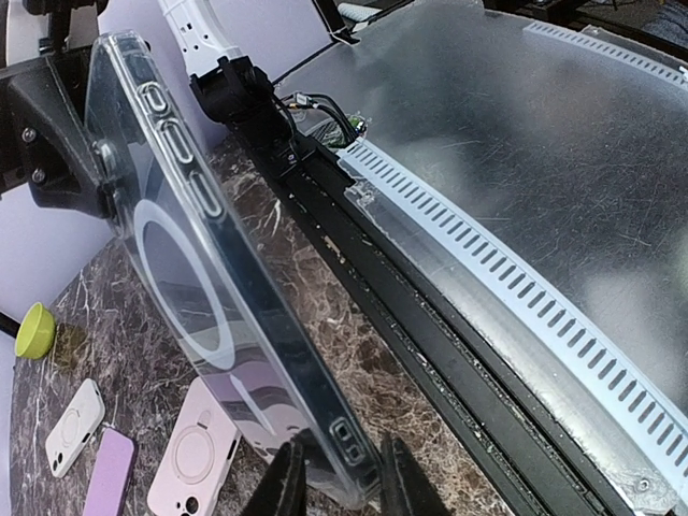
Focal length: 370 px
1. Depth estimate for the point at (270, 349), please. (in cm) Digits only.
7.7
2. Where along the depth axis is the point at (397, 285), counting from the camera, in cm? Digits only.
31.1
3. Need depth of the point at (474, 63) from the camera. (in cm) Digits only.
44.0
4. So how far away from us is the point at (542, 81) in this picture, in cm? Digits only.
36.8
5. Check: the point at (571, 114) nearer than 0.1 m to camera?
No.
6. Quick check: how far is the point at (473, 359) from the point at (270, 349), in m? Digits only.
0.217
